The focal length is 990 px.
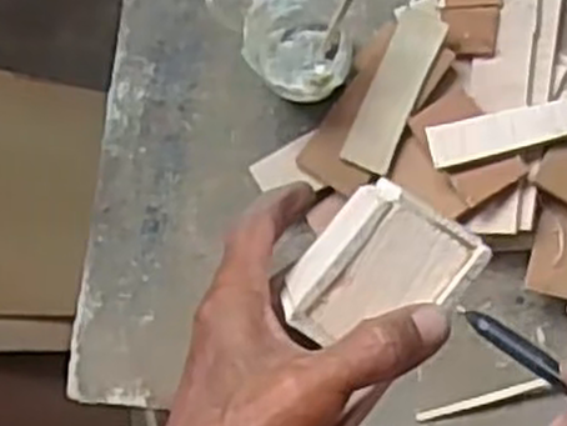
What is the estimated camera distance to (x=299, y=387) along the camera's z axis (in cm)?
32.8

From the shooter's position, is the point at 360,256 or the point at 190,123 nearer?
the point at 360,256

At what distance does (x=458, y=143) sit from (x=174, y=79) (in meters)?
0.195

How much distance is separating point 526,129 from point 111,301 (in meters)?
0.281

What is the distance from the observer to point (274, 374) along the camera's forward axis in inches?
13.27

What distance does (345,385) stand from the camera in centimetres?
33.0

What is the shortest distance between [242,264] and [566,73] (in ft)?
0.942

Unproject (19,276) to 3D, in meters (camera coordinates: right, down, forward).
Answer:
(-0.269, 0.065, 1.058)

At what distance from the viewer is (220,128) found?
64.6 cm

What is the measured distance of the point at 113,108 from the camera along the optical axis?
0.660 m

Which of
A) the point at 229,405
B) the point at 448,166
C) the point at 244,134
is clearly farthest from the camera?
the point at 244,134

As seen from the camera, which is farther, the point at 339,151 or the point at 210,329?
the point at 339,151

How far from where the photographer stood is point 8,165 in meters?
1.049

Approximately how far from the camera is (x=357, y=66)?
622mm

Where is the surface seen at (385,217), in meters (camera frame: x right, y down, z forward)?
(0.037, 0.002, 0.360)

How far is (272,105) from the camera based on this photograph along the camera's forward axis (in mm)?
644

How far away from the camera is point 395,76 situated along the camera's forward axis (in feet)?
1.980

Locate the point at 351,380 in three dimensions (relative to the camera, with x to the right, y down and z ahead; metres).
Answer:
(0.023, 0.055, 0.330)

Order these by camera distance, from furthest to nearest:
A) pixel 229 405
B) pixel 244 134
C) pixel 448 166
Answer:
pixel 244 134 > pixel 448 166 > pixel 229 405

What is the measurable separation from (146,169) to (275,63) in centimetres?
10.8

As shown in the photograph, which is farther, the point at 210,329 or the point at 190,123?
the point at 190,123

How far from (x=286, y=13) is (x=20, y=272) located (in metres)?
0.542

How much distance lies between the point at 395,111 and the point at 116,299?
0.213 metres
